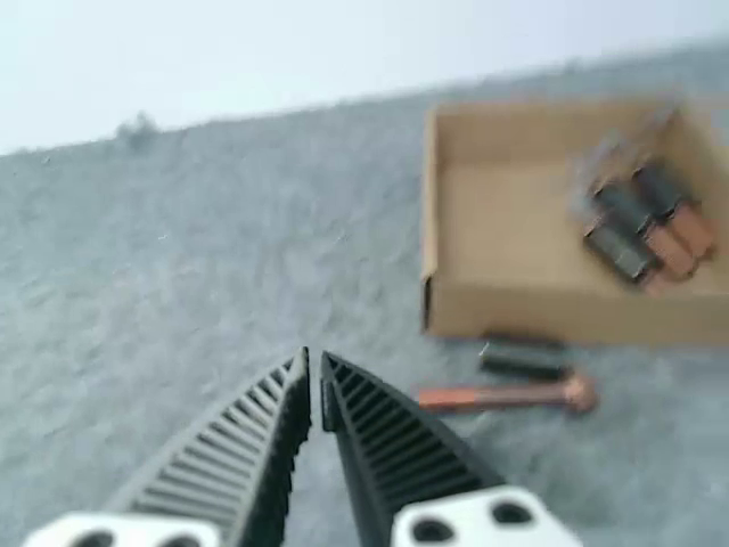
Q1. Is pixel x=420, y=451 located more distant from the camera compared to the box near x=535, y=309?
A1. no

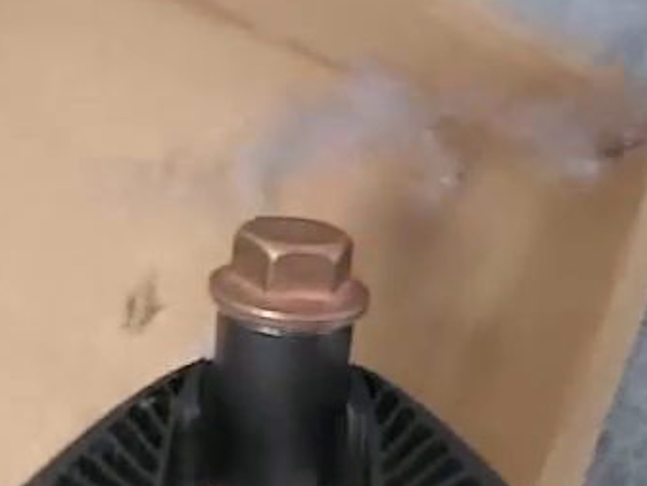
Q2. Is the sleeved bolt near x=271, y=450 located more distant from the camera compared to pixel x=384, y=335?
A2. no

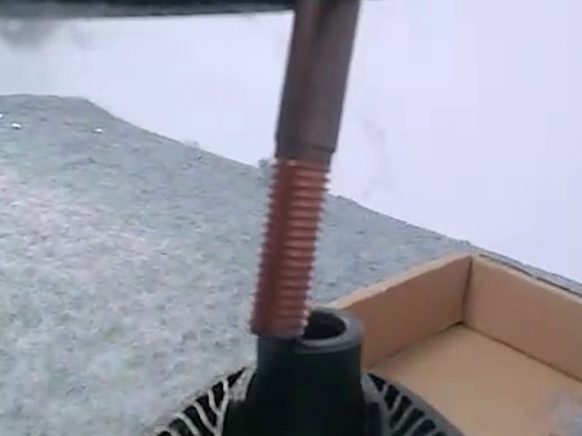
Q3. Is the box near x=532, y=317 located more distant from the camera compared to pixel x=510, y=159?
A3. no

